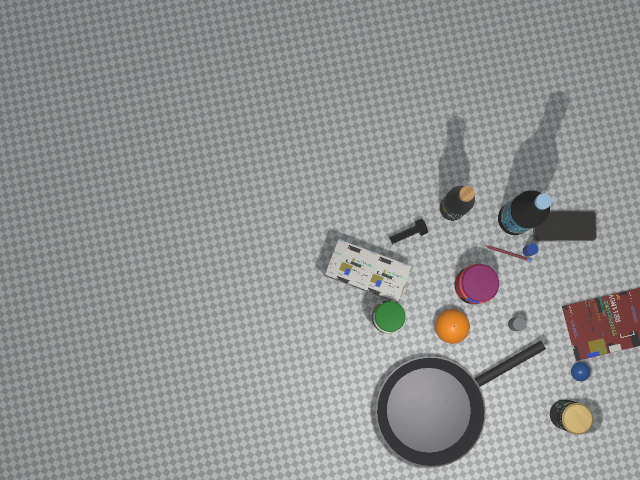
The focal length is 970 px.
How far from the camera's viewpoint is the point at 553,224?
86.68 inches

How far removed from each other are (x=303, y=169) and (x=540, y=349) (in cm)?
66.1

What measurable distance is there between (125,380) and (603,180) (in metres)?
1.171

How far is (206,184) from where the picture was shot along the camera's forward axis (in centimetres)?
222.4

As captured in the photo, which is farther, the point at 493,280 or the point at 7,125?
the point at 7,125

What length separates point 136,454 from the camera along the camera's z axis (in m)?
2.168

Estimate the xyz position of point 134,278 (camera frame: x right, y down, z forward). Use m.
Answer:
(-0.419, 0.087, 2.205)

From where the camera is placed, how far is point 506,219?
2117mm

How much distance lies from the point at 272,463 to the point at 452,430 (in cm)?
40.6

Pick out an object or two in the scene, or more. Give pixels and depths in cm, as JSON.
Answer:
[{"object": "can", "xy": [571, 416], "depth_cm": 204.9}]

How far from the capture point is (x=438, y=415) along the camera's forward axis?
2168 millimetres

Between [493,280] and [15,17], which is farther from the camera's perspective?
[15,17]

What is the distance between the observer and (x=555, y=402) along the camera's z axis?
2.165 metres

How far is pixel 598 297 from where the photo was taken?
7.194 feet

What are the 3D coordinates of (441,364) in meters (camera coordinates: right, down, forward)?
(0.269, 0.275, 2.157)

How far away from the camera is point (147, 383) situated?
2.182 meters

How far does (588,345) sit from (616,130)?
0.495m
